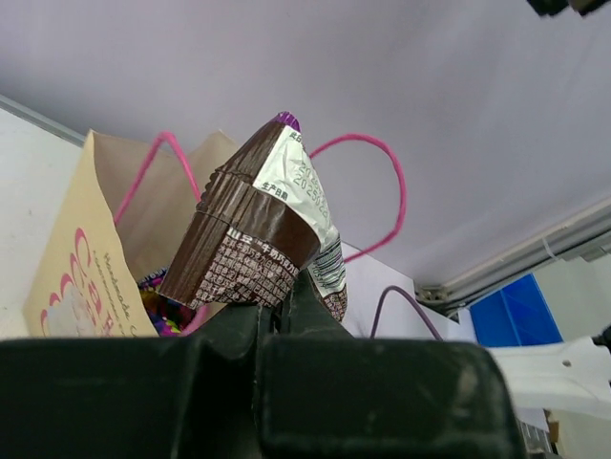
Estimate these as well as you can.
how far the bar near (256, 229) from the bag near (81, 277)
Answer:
roughly 194 mm
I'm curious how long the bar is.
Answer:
My estimate is 53 mm.
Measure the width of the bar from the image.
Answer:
Approximately 36 mm.
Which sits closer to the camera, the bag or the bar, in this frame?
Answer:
Going with the bar.
